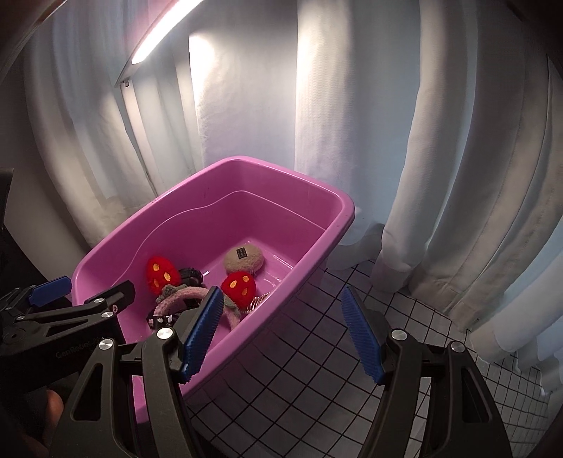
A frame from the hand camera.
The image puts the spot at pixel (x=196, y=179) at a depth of 329 millimetres.
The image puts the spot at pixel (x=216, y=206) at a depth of 383 millimetres.
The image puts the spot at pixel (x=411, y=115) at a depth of 195 millimetres.
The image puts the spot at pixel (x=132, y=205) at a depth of 498 millimetres.
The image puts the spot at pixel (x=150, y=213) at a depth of 289 millimetres.
